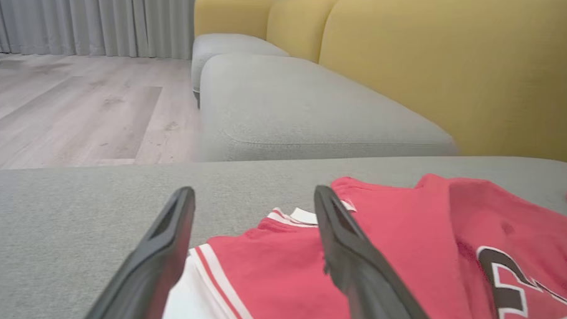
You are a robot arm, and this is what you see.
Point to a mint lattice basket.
I can't find the mint lattice basket in this picture.
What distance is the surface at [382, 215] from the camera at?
The z-distance from the camera to the surface at [382, 215] is 25.8 cm.
